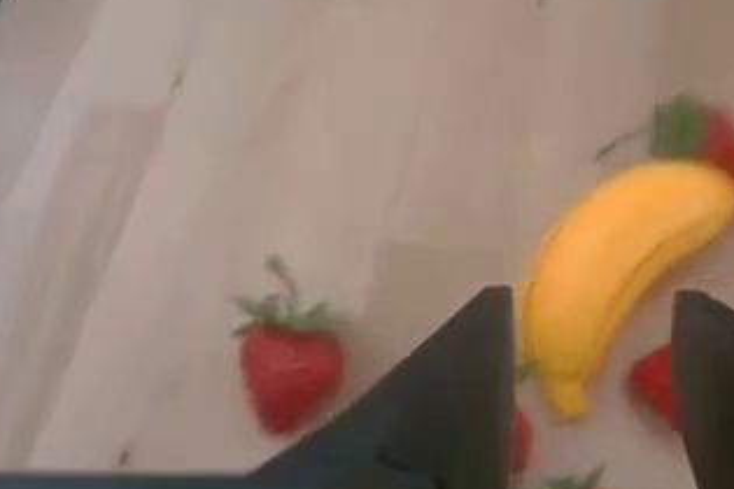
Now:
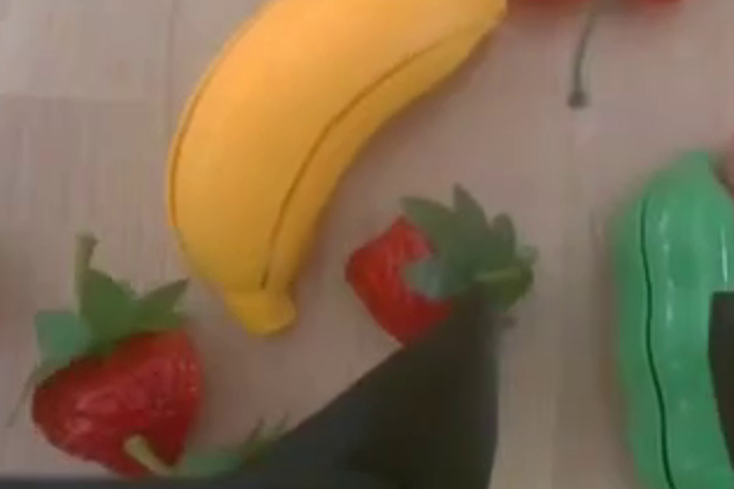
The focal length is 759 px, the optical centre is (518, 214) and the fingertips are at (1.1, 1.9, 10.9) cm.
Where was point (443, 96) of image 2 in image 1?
[692, 263]
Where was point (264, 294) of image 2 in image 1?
[578, 385]
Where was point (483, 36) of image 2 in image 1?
[727, 220]
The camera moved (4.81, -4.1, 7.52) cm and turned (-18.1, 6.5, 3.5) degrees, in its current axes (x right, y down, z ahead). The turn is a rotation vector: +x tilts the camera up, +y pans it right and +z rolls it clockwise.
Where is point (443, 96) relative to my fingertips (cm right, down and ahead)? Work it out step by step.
Same point in image 1: (692, 263)
Lens distortion: small
Corrected for the turn = (692, 263) rotated by (18.1, -6.5, -3.5) degrees = (602, 12)
Parallax in x = 602 - 443 = 159 px
Pixels from centre = 602 - 518 = 84 px
Depth = (focal length · move right - pixels from centre · move ahead) / parallax = (759 · 4.81 - 84 · 7.52) / 159 = (3650.79 - 631.68) / 159 = 3019.11 / 159 = 19.0 cm
Right of the camera = (x - centre x) · depth / focal length = (443 - 518) · 19.0 / 759 = -1.9 cm
Down from the camera = (y - centre y) · depth / focal length = (96 - 214) · 19.0 / 759 = -3.0 cm
From the fingertips = (right, down, depth) - fingertips = (-1.9, -3.0, 19.0) - (1.1, 1.9, 10.9) = (-3.0, -4.9, 8.1) cm
Is that point where the fingertips would close? no
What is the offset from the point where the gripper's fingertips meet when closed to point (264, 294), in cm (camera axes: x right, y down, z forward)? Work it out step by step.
Same point in image 1: (578, 385)
Lens distortion: small
Corrected for the turn = (578, 385) rotated by (18.1, -6.5, -3.5) degrees = (494, 141)
Parallax in x = 494 - 264 = 230 px
Pixels from centre = 494 - 518 = -24 px
Depth = (focal length · move right - pixels from centre · move ahead) / parallax = (759 · 4.81 - (-24) · 7.52) / 230 = (3650.79 - (-180.48)) / 230 = 3831.27 / 230 = 16.7 cm
Right of the camera = (x - centre x) · depth / focal length = (264 - 518) · 16.7 / 759 = -5.6 cm
Down from the camera = (y - centre y) · depth / focal length = (294 - 214) · 16.7 / 759 = 1.8 cm
From the fingertips = (right, down, depth) - fingertips = (-5.6, 1.8, 16.7) - (1.1, 1.9, 10.9) = (-6.7, -0.1, 5.8) cm
Is that point where the fingertips would close? no
